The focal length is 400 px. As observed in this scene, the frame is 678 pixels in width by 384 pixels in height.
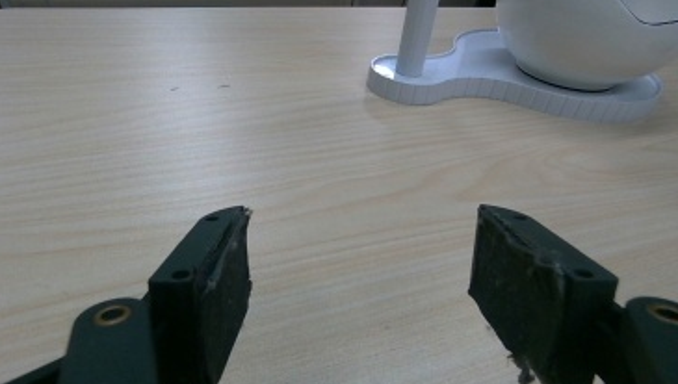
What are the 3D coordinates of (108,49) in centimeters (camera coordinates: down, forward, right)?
(-11.1, 31.1, -18.0)

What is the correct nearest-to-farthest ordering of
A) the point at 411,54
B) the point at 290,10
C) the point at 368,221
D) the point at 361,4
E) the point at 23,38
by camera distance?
the point at 368,221, the point at 411,54, the point at 23,38, the point at 290,10, the point at 361,4

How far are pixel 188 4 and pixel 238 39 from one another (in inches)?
42.47

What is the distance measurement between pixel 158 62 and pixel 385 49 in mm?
197

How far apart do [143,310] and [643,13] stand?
32.2 cm

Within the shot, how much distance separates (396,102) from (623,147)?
15.5cm

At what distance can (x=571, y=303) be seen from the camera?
0.067m

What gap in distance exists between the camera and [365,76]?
321 millimetres

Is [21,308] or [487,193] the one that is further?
[487,193]

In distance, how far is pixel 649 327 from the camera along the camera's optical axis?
0.192 ft

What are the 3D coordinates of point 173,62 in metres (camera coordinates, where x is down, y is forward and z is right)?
(-0.099, 0.306, -0.126)

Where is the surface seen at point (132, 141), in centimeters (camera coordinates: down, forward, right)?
(-2.7, 21.7, -11.3)

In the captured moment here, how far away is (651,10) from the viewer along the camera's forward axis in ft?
0.844

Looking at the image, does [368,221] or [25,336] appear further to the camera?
[368,221]

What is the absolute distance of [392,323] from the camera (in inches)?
5.69

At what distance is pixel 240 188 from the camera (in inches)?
7.72

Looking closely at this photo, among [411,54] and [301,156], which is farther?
[411,54]

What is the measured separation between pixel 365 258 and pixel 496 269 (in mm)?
83

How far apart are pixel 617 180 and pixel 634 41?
0.304 ft

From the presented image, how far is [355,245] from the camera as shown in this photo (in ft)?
0.569

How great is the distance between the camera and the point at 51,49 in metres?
0.302

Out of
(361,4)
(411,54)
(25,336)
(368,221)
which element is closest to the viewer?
(25,336)

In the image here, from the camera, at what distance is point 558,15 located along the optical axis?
0.265 metres
